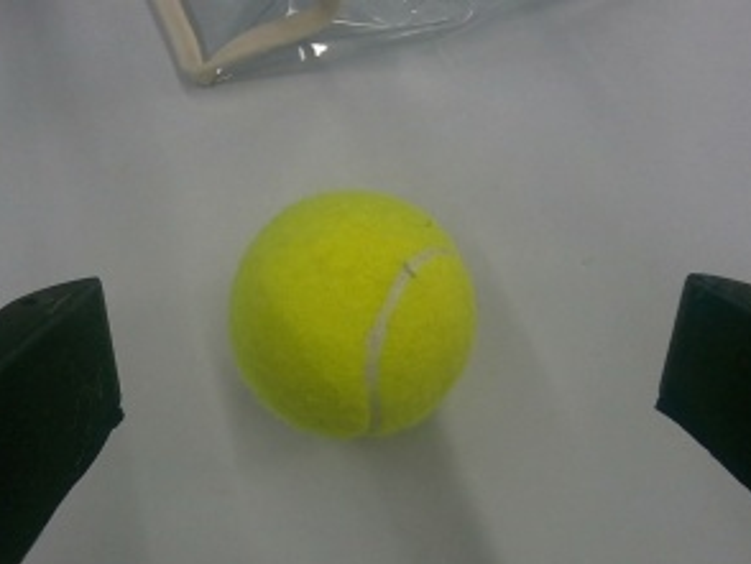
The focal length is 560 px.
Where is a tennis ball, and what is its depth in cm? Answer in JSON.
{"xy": [351, 299], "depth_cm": 12.2}
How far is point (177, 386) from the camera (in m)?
0.179
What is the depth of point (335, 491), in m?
0.166
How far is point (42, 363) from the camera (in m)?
0.070
